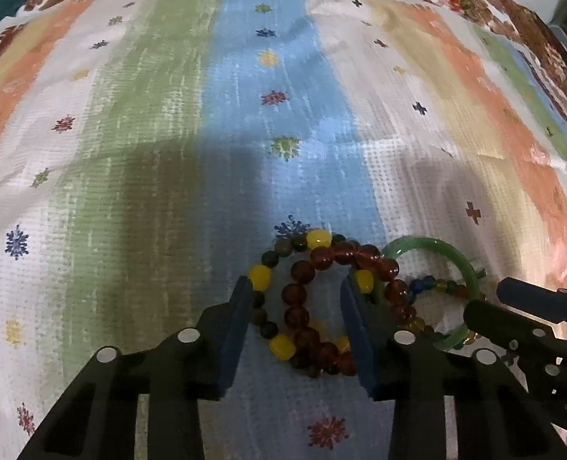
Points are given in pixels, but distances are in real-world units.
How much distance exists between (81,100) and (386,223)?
0.880 feet

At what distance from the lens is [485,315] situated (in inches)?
4.36

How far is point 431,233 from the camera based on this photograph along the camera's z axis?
0.558ft

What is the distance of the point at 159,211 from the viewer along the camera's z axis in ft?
0.508

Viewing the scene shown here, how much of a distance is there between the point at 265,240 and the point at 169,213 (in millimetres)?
59

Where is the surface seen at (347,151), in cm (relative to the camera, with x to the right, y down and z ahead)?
(4.5, -5.5, 18.7)

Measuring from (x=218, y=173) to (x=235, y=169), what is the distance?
1.1cm

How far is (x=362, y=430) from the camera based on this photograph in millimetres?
122

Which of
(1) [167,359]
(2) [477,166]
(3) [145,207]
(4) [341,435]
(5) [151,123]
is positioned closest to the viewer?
(1) [167,359]

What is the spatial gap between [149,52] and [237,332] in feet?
0.866

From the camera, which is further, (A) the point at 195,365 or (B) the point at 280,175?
(B) the point at 280,175

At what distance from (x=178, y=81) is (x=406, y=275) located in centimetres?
22.6

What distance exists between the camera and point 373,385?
0.064 metres

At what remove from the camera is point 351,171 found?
0.181 m

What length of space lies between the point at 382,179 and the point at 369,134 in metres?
0.040

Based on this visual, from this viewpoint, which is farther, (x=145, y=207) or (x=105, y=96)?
(x=105, y=96)

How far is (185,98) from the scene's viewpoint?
0.193 m

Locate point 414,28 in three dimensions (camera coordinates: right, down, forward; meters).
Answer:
(0.194, -0.301, 0.307)

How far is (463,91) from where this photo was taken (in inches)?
9.98

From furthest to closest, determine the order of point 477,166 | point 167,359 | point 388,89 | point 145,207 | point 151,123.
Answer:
point 388,89 > point 477,166 > point 151,123 > point 145,207 > point 167,359

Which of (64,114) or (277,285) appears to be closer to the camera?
(277,285)

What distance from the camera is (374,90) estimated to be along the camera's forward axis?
221mm

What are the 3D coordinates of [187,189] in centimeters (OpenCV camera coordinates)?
(-5.8, -2.4, 16.2)
